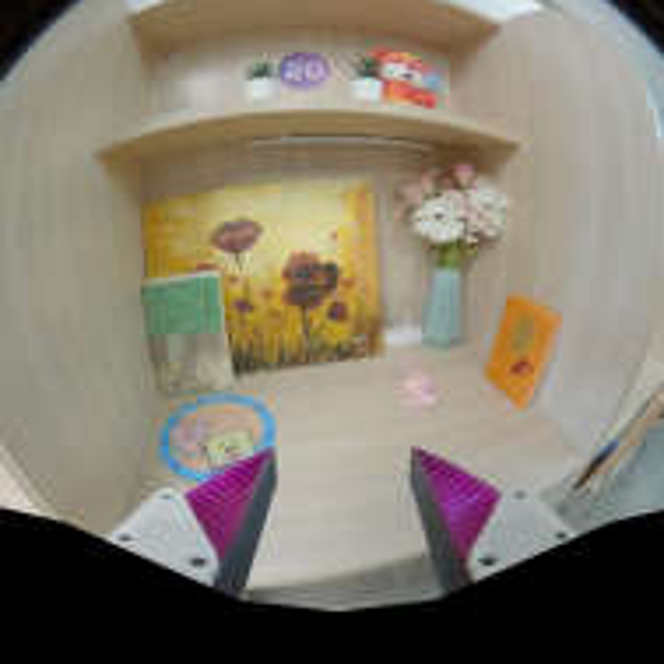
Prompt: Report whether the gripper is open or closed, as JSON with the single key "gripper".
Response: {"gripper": "open"}

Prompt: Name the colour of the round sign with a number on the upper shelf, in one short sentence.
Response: The round sign is purple.

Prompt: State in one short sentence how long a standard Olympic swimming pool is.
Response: A standard Olympic swimming pool is 50 metres long.

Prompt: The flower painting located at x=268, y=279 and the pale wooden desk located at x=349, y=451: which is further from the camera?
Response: the flower painting

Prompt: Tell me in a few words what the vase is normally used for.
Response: Holding flowers

